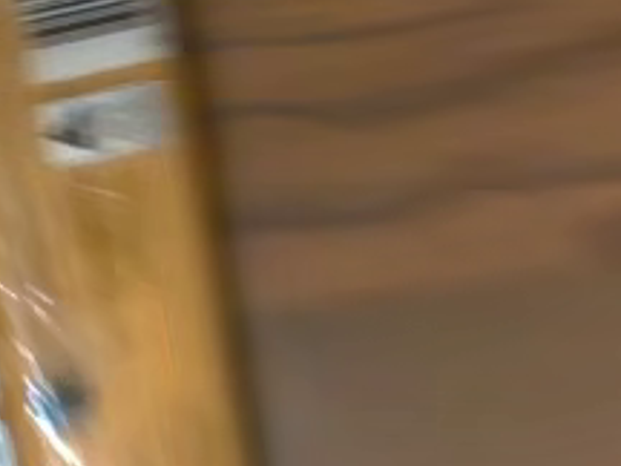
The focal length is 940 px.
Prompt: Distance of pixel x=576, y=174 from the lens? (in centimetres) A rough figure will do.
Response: 21

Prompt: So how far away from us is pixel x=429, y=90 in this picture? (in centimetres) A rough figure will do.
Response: 20

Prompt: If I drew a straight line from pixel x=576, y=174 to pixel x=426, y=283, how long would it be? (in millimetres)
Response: 39

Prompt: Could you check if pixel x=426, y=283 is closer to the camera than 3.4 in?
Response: no

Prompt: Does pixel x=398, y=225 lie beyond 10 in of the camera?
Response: no

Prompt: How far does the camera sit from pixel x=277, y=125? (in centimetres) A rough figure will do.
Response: 20

